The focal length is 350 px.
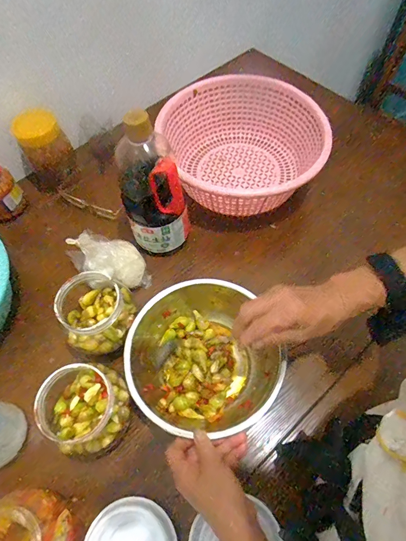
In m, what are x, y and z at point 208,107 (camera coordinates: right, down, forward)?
(0.012, -0.340, 0.723)

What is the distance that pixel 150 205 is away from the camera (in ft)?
1.73

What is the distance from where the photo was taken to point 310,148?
26.36 inches

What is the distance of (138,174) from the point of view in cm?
48.7

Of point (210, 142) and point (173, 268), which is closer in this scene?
point (173, 268)

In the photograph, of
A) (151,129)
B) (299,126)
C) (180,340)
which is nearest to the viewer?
(151,129)

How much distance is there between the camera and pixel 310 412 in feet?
1.64

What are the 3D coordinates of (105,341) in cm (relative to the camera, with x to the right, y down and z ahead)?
(-13.9, 10.1, 49.4)

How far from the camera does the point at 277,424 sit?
50.1 cm

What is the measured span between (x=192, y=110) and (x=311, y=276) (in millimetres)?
409

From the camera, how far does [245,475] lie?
472 millimetres

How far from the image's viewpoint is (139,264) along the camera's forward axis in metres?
0.58

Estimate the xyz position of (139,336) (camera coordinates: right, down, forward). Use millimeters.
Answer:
(-98, 101, 534)

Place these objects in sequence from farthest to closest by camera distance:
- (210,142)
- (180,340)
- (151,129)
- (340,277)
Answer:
(210,142) > (180,340) > (151,129) > (340,277)

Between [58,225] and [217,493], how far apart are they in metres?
0.55

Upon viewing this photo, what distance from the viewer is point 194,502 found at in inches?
14.16

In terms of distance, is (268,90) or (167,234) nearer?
(167,234)

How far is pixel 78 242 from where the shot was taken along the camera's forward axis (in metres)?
0.55

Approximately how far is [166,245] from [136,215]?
0.270 feet

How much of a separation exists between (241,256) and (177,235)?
12.8 centimetres

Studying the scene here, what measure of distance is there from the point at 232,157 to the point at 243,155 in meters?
0.02

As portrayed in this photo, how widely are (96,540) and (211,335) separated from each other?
292mm

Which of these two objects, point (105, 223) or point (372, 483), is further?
point (105, 223)
